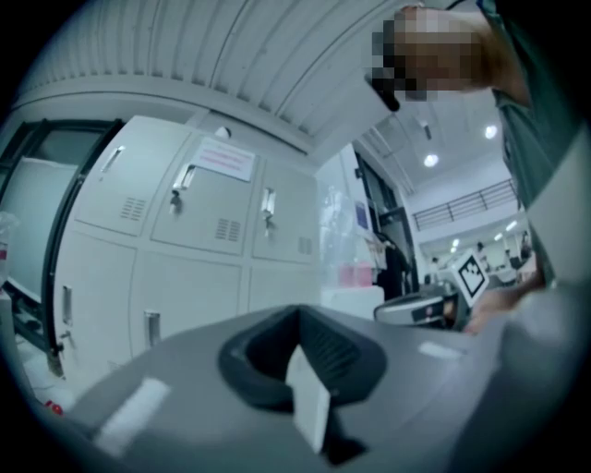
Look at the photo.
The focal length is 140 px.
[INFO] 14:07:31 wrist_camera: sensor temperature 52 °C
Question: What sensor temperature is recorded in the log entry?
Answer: 52 °C

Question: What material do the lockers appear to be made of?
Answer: Painted metal

Question: Would you say the surface at (388, 175) or the lockers located at (184, 222) is farther from the camera?
Answer: The surface at (388, 175).

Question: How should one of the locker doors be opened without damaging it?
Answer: Unlock it, then pull gently.

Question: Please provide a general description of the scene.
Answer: The view shows an indoor space with a bank of pale lockers on the left, one of which has a paper notice on it. A person whose face is pixelated stands on the right, and a square black-and-white marker is visible near that person. Ceiling lights and a railing appear in the background.

